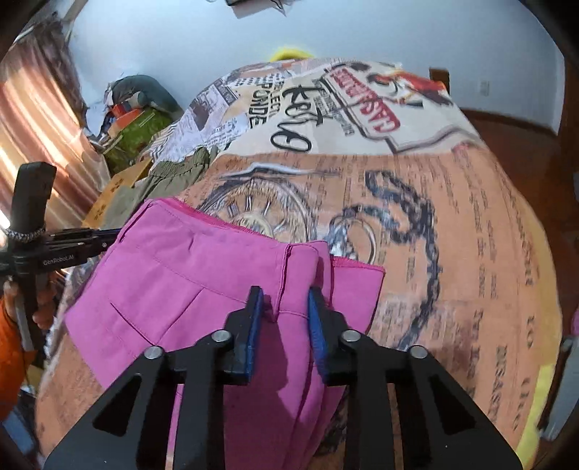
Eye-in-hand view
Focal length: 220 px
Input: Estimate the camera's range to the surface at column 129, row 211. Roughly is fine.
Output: It's 0.40 meters away.
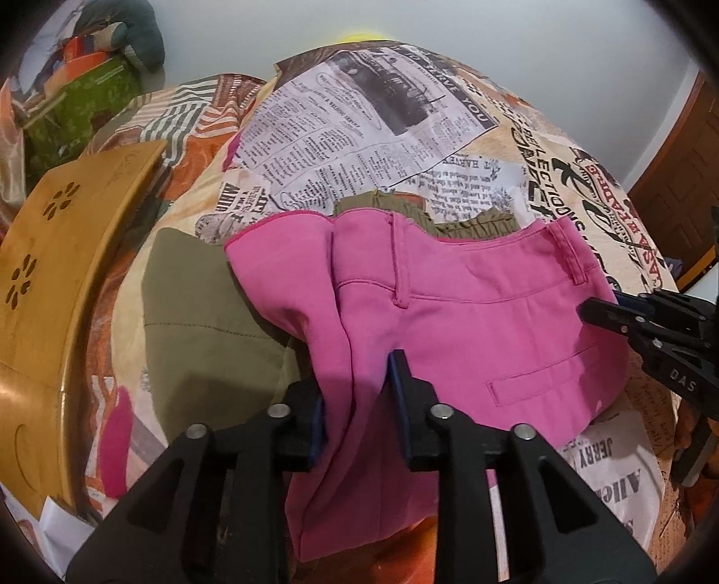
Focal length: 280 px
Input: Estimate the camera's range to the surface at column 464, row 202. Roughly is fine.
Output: It's 0.28 meters away.
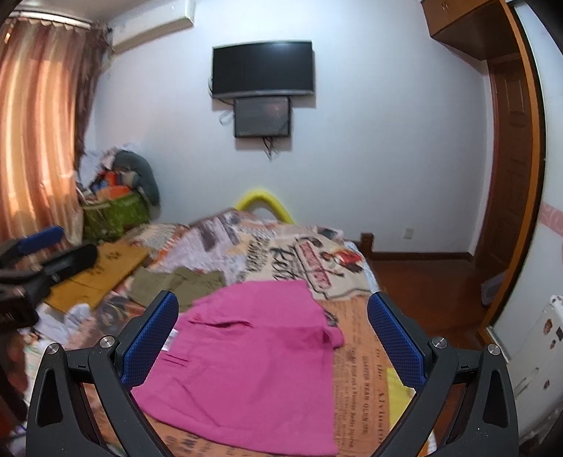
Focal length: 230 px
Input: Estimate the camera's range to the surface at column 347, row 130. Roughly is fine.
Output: It's 1.51 meters away.
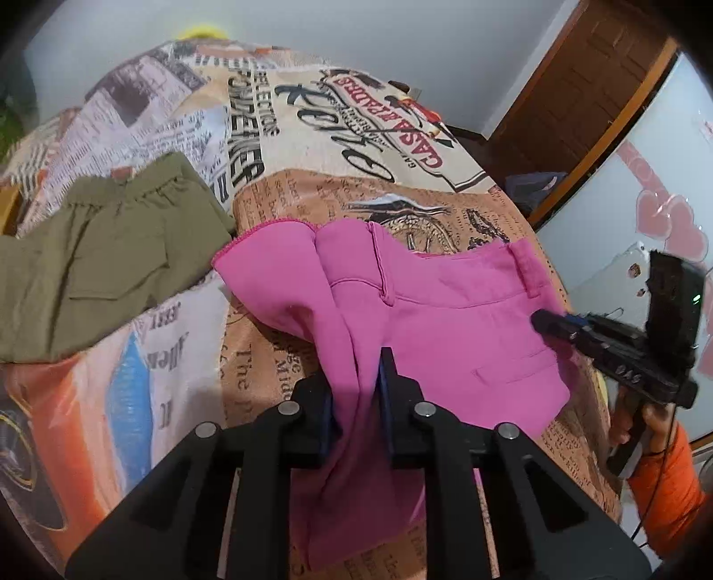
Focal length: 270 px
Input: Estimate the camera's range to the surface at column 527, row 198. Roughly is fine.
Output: It's 1.42 meters away.
